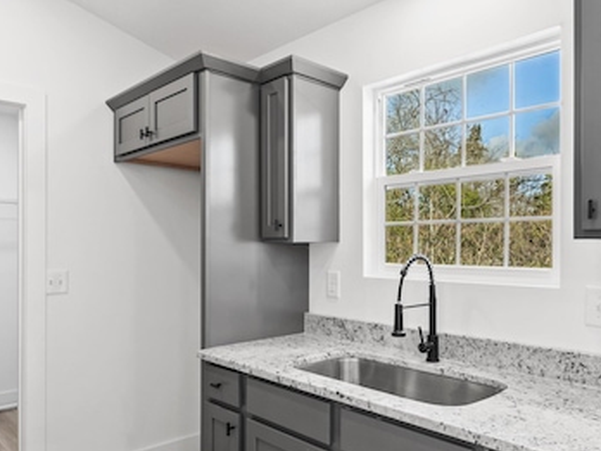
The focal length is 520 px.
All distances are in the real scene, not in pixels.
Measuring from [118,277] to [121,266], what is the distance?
63mm

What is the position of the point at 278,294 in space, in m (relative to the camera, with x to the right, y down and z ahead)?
(-0.11, 0.35, 2.62)

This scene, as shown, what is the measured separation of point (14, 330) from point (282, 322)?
2.90 m

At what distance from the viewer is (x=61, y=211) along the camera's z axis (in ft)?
9.38

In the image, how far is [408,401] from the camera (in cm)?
149

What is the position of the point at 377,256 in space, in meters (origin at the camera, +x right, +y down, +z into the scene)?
(0.38, 0.15, 2.52)

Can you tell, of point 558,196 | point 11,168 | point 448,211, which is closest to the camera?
point 558,196

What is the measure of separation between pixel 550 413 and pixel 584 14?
111cm

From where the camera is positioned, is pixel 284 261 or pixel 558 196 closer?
pixel 558 196

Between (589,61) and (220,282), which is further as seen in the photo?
(220,282)

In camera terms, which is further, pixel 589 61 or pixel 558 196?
pixel 558 196

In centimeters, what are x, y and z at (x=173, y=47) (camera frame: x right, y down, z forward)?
(-75, -105, 319)

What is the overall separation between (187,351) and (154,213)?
2.97 ft

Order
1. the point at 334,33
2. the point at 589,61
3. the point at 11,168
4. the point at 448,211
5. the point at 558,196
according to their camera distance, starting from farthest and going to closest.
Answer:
the point at 11,168 → the point at 334,33 → the point at 448,211 → the point at 558,196 → the point at 589,61

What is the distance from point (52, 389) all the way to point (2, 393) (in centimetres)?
193

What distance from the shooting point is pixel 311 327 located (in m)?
2.69

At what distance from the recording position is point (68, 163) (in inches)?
114

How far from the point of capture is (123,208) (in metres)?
3.09

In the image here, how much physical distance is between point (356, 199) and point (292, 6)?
3.27ft

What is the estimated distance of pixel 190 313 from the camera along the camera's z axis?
3.37m

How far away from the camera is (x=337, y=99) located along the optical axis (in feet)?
8.56

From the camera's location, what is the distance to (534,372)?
1784 mm

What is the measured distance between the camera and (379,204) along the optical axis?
8.26 ft
